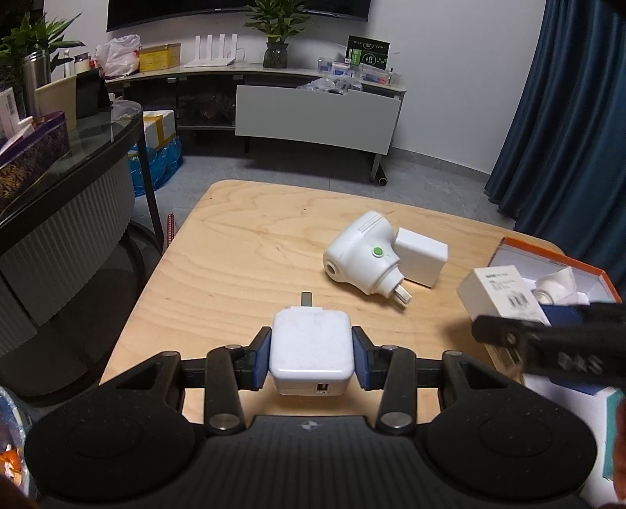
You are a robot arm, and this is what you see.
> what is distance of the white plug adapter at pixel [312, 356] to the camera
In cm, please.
13.0 cm
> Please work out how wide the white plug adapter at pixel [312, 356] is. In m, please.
0.039 m
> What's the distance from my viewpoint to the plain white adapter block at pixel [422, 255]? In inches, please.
9.7 in
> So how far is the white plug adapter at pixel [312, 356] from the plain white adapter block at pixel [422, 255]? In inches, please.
6.3 in
